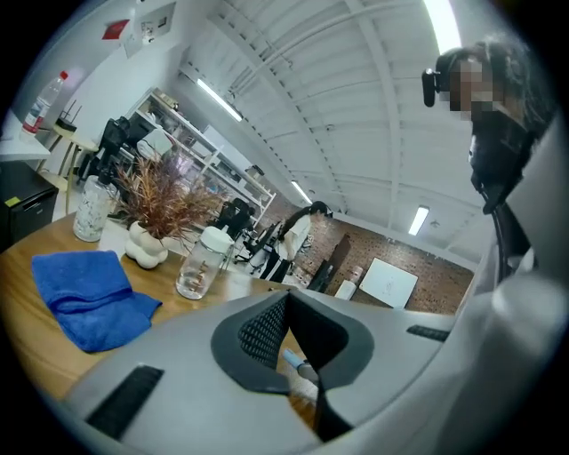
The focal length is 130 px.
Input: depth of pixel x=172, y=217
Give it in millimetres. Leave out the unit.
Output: 221
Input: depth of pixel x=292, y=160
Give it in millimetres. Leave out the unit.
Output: 3498
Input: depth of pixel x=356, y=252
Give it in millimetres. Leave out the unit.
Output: 3668
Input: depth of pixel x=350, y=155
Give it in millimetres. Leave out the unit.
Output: 2274
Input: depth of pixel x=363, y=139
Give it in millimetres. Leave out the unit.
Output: 1817
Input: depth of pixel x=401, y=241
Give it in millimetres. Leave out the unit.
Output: 3034
